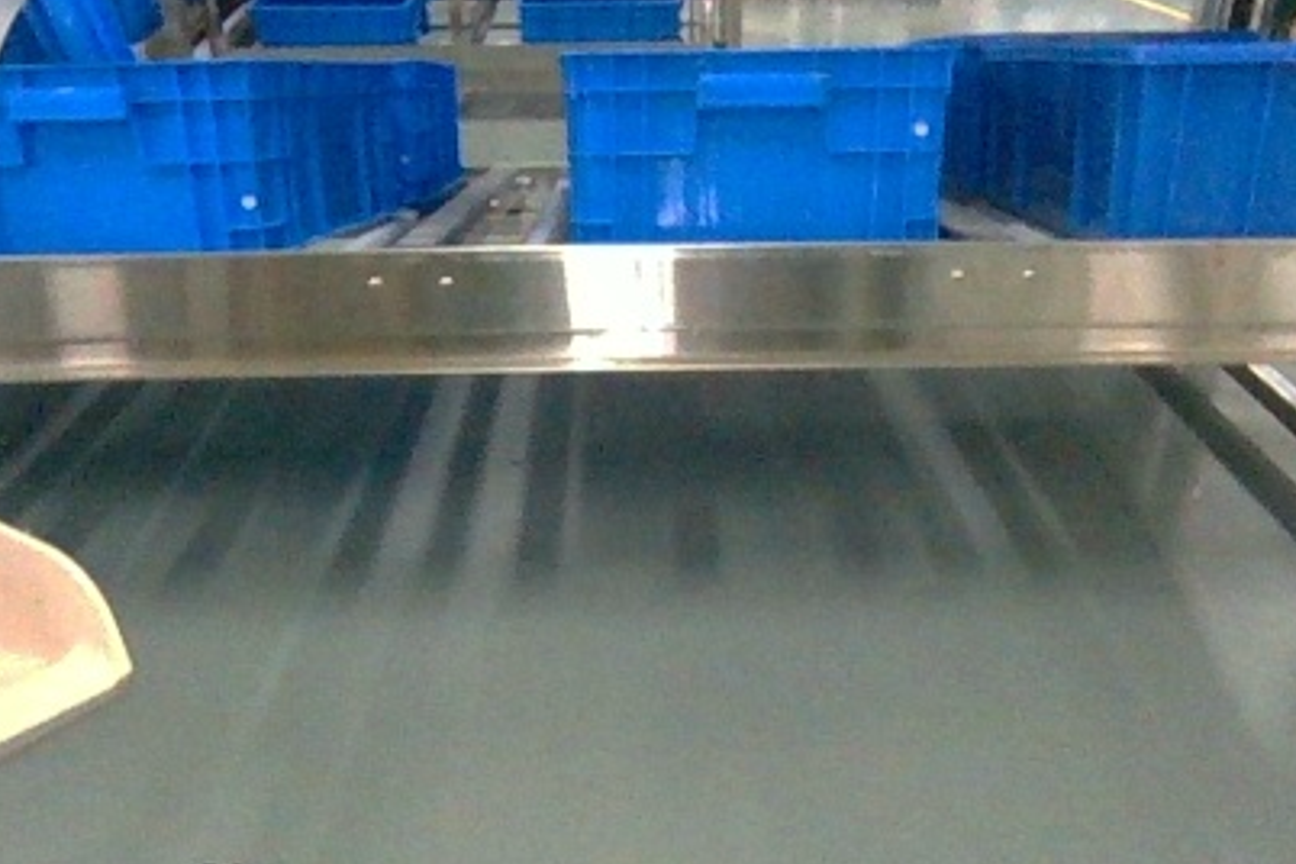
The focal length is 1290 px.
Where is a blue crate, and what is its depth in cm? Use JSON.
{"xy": [694, 146], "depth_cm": 103.5}
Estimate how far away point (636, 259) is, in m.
1.032
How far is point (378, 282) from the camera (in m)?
1.038
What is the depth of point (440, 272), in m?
1.037
